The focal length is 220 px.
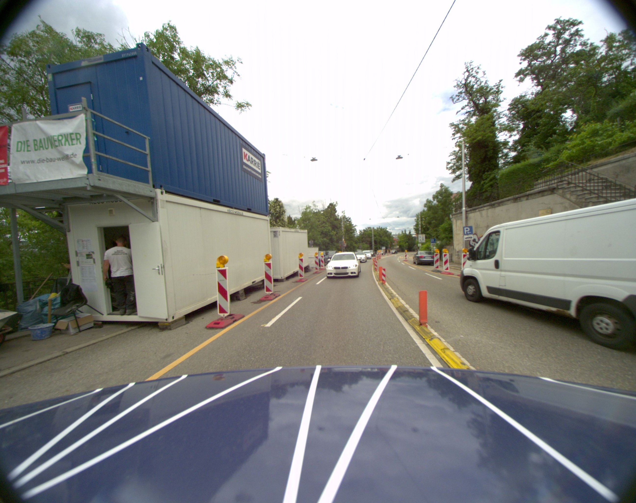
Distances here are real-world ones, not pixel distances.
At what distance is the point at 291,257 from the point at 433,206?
19.2 metres

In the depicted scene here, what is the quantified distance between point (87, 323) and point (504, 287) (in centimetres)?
924

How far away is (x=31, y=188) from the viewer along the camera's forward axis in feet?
11.6

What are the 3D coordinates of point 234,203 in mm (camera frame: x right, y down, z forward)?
(-2857, -1700, 7574)

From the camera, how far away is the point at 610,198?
8.33m

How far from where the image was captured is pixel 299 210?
36.2m

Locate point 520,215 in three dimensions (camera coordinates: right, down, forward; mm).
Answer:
(11140, -2144, 12387)

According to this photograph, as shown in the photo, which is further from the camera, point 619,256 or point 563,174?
point 563,174

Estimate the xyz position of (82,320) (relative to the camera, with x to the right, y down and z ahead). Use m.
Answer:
(-5.37, 1.50, 5.06)

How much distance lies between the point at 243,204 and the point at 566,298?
852 cm

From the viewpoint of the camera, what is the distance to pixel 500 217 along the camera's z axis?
14.1 m

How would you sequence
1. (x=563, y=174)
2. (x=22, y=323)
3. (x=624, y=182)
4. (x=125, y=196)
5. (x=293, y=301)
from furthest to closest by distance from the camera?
(x=563, y=174), (x=624, y=182), (x=293, y=301), (x=22, y=323), (x=125, y=196)

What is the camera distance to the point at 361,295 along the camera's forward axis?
7.98 meters

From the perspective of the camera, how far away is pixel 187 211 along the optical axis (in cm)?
542

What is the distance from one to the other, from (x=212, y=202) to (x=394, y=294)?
6.67 m

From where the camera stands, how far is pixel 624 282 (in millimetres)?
3025

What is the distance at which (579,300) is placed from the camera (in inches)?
140

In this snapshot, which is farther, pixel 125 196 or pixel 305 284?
pixel 305 284

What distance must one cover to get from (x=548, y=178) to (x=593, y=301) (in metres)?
13.2

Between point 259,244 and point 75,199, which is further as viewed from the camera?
point 259,244

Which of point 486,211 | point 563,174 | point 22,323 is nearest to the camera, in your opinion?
point 22,323

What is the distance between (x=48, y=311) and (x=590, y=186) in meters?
17.9

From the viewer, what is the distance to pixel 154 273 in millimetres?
4477
